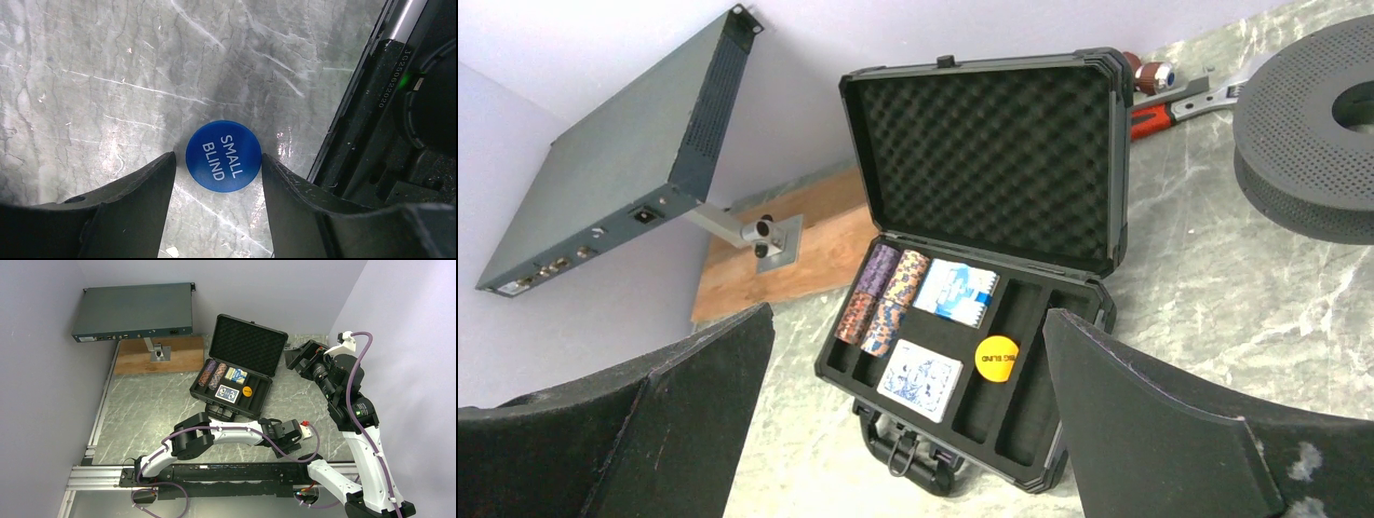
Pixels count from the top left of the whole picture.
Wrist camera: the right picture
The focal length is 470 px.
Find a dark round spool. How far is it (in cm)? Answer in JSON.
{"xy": [1311, 130], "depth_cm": 40.8}
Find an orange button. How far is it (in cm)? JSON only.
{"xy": [996, 358], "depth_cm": 49.5}
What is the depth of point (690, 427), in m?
0.097
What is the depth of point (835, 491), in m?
0.588
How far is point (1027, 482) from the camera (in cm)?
42.4
